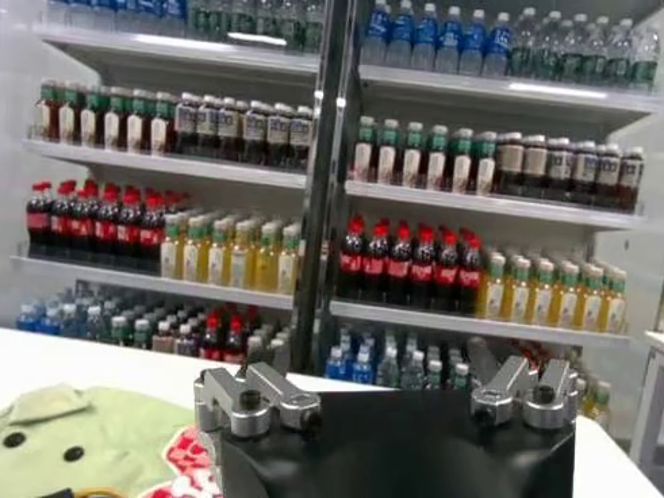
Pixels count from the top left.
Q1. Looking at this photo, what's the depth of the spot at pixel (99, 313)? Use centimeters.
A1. Close to 145.2 cm.

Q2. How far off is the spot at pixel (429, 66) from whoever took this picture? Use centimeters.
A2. The depth is 132.2 cm.

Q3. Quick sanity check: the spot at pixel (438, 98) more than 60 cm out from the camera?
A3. yes

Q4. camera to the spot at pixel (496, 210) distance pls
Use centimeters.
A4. That's 123.9 cm.

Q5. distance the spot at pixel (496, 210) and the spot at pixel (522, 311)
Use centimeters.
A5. Close to 30.5 cm.

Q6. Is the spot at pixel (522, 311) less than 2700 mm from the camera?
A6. yes

